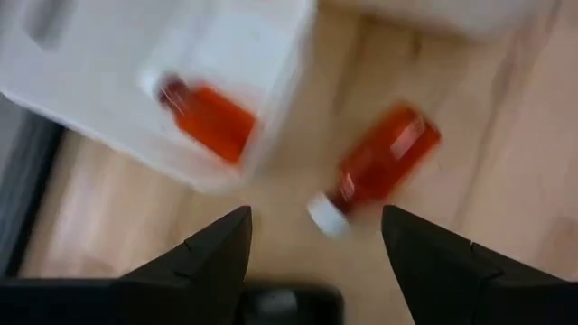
Position of the red bottle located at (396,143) w.r.t. the fingertips, camera axes x right, y up, z forward, in cm.
6.2, 3.4, 9.1
